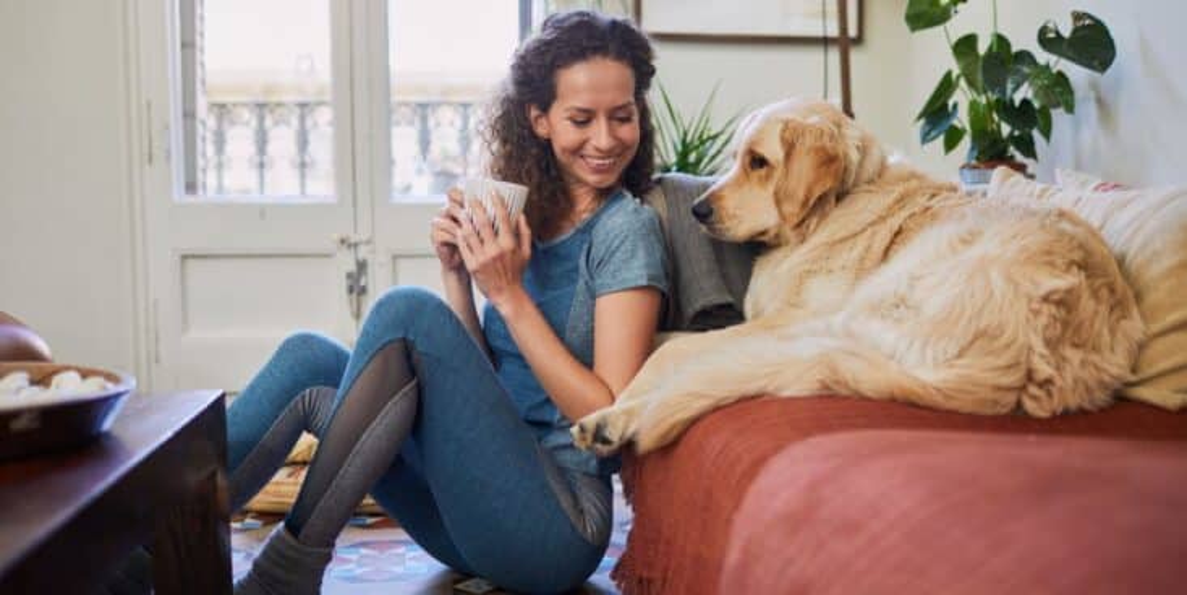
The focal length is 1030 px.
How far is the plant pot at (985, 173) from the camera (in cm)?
233.0
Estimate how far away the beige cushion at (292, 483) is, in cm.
224.4
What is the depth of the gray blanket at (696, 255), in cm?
159.2
